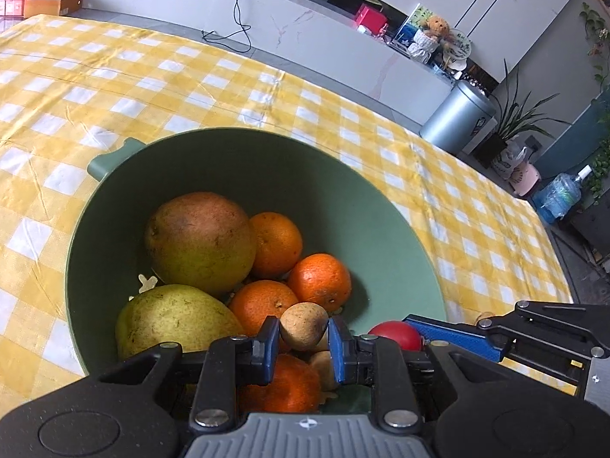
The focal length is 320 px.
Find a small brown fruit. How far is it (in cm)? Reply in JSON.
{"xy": [303, 326], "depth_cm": 14.7}
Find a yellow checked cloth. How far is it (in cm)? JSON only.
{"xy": [90, 88], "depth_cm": 25.9}
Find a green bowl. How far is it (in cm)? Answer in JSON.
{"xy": [348, 200], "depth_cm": 22.1}
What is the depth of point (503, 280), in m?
0.392
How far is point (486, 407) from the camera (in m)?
0.055
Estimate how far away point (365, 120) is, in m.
0.455
